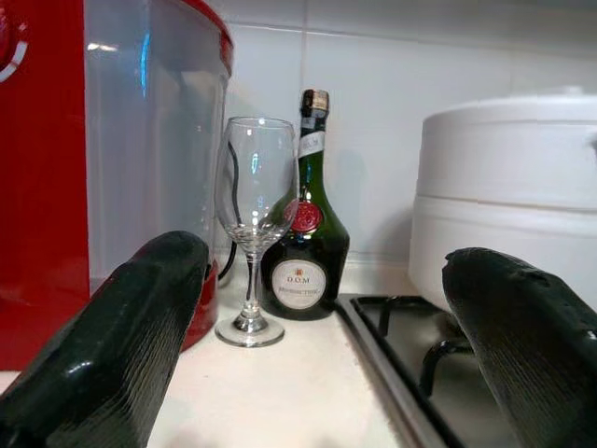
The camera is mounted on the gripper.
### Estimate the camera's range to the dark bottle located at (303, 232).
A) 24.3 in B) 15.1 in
B

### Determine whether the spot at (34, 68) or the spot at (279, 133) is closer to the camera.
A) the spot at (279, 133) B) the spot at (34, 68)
B

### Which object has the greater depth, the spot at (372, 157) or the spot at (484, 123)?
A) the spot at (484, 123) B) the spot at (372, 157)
B

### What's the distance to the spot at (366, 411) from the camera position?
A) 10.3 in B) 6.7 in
A

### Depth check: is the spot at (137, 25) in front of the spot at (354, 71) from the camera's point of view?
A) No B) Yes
B

